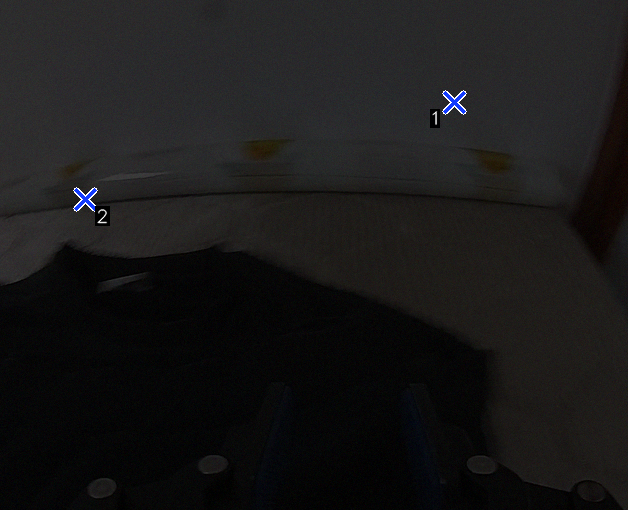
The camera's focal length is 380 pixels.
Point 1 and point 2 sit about 44.3 cm from each other.
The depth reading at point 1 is 37.6 cm.
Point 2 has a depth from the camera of 39.4 cm.
